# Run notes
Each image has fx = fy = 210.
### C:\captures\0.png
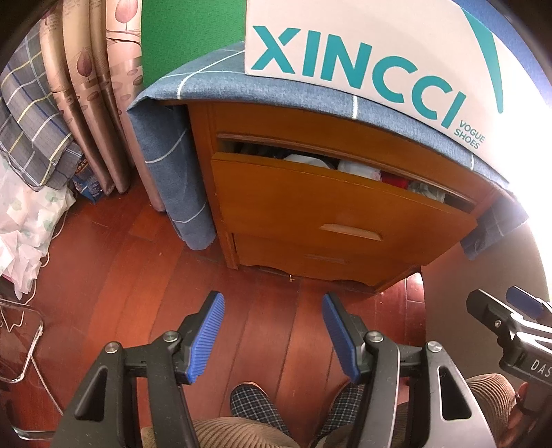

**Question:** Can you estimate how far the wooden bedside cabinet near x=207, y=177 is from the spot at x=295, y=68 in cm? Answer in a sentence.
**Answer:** The Euclidean distance from the spot at x=295, y=68 to the wooden bedside cabinet near x=207, y=177 measures 21.0 cm.

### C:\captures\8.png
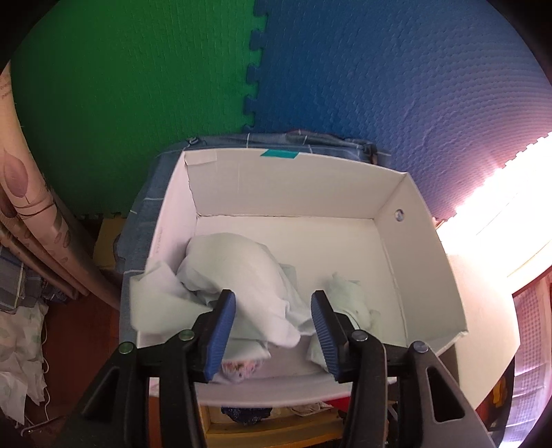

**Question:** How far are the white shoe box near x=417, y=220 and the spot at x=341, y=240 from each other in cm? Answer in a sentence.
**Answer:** The vector from the white shoe box near x=417, y=220 to the spot at x=341, y=240 has a length of 11.9 cm.

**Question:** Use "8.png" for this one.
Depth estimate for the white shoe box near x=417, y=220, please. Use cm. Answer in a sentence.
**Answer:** Looking through the camera, the white shoe box near x=417, y=220 is about 23.9 cm away.

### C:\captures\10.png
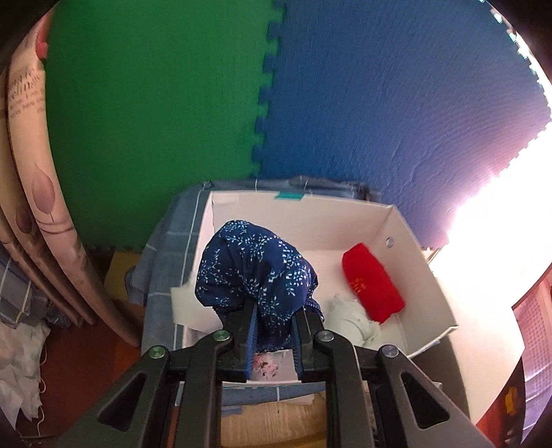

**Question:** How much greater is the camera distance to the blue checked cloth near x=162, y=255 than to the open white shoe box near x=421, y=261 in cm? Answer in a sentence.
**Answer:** The distance from the camera to the blue checked cloth near x=162, y=255 minus the distance to the open white shoe box near x=421, y=261 comes out to 6.9 cm.

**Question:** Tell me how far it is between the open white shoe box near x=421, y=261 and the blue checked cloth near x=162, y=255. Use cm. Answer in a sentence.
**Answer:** The straight-line distance between the open white shoe box near x=421, y=261 and the blue checked cloth near x=162, y=255 is 40.9 cm.

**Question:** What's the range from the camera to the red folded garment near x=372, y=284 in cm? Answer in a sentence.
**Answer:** The distance between the camera and the red folded garment near x=372, y=284 comes out to 29.0 cm.

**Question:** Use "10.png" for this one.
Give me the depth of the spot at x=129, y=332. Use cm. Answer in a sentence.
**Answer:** The z-distance from the camera to the spot at x=129, y=332 is 52.6 cm.

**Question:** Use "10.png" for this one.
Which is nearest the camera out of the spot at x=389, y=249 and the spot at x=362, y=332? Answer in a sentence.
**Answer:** Between the spot at x=389, y=249 and the spot at x=362, y=332, the one that comes first in depth is the spot at x=362, y=332.

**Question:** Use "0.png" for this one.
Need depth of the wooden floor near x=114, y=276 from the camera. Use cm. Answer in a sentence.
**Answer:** The wooden floor near x=114, y=276 has a depth from the camera of 51.2 cm.

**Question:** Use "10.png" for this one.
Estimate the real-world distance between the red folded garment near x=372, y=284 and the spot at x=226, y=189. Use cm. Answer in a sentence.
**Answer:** The real-world distance between the red folded garment near x=372, y=284 and the spot at x=226, y=189 is approximately 39.1 cm.

